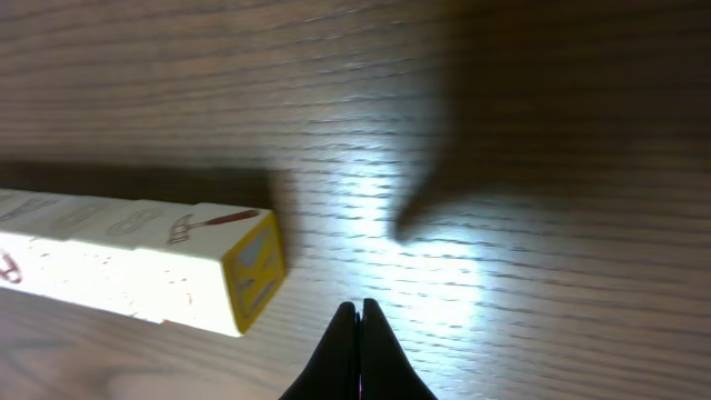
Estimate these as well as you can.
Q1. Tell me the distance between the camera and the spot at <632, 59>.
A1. roughly 7.3 centimetres

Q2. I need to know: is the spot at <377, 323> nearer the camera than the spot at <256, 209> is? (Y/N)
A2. Y

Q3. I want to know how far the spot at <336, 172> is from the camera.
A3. roughly 10.7 centimetres

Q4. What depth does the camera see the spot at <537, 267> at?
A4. roughly 10.0 centimetres

